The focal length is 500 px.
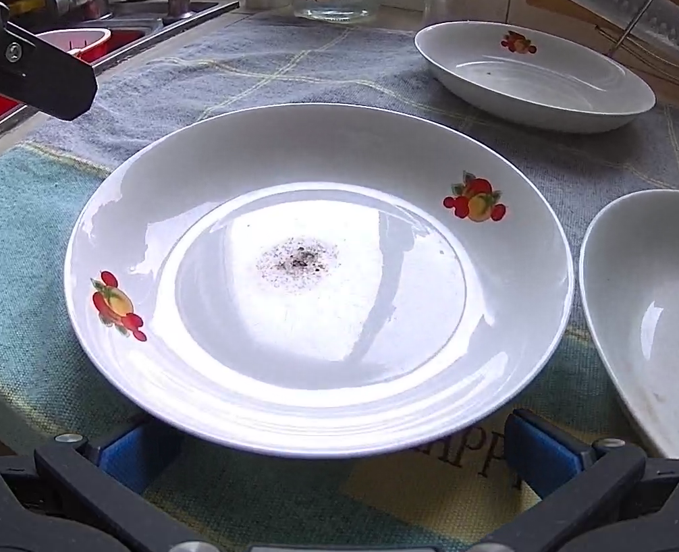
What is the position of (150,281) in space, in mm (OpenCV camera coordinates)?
(-72, 2, 183)

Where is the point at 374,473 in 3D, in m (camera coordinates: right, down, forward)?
(0.011, 0.059, 0.143)

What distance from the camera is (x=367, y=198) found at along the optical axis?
22.9 centimetres

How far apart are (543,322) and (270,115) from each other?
0.16m

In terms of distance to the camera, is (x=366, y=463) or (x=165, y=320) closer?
(x=366, y=463)

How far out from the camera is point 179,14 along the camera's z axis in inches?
20.32

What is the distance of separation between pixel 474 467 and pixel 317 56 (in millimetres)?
346

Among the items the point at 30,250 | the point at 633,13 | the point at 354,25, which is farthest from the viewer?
the point at 354,25

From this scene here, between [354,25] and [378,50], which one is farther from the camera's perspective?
[354,25]

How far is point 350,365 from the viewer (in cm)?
16.4

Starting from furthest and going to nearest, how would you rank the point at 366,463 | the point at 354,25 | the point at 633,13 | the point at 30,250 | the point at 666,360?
the point at 354,25 → the point at 633,13 → the point at 30,250 → the point at 666,360 → the point at 366,463

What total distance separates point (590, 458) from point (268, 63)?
37.0cm

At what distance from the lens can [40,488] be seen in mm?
75

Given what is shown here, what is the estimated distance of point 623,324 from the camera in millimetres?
175

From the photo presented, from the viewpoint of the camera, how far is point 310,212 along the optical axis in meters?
0.22

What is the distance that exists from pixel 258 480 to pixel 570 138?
0.942 feet

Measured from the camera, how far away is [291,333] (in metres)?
0.17

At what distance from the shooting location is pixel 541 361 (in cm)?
13.1

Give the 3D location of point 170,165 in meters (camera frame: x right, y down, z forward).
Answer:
(-0.075, -0.050, 0.212)

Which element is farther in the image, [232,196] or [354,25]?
[354,25]

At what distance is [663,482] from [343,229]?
16.3cm

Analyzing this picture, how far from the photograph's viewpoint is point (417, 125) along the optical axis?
234mm

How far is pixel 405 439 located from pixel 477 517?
42mm
